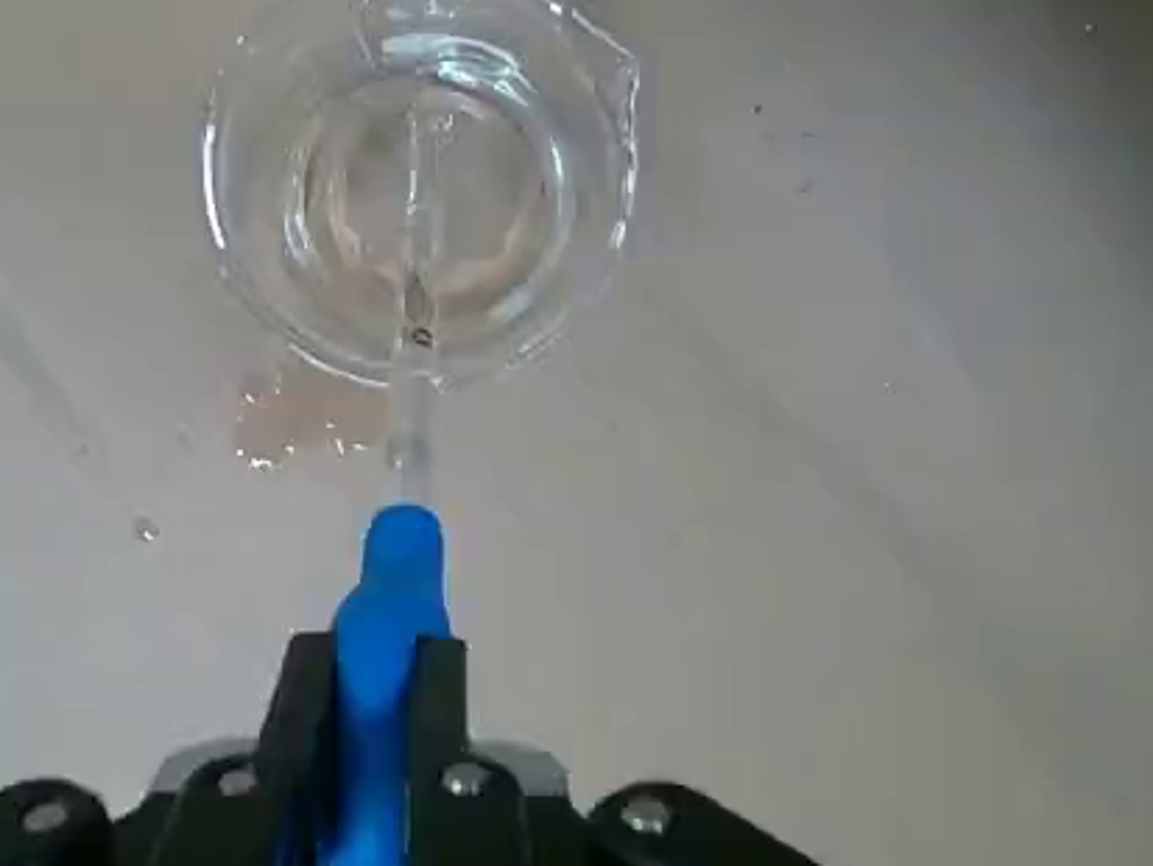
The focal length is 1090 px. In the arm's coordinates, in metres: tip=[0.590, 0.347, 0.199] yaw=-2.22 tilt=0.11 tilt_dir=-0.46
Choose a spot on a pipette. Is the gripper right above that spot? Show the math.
Pipette: pixel (389, 602)
Where the gripper would land: (430, 472)
Gap right in the picture ≈ 0.001 m
Gap up in the picture ≈ 0.013 m (measured in the arm's xy plane; from this camera angle, the point appears below the landing spot)
Picture right, in the arm's axes = (cos(yaw), sin(yaw)) = (cos(-2.22), sin(-2.22)) = (-0.605, -0.797)
Picture up, in the arm's axes = (-sin(yaw), cos(yaw)) = (0.797, -0.605)
Move = gap right × picture right + gap up × picture up = 0.001 × (-0.605, -0.797) + 0.013 × (0.797, -0.605) = (0.010, -0.009) m
Target = tip + move = (0.590, 0.347) + (0.010, -0.009) = (0.600, 0.338) m
Distance to move = √(0.010² + (-0.009)²) = 0.013 m
Lined up (within 0.02 m)? 0.013 < 0.02, so yes
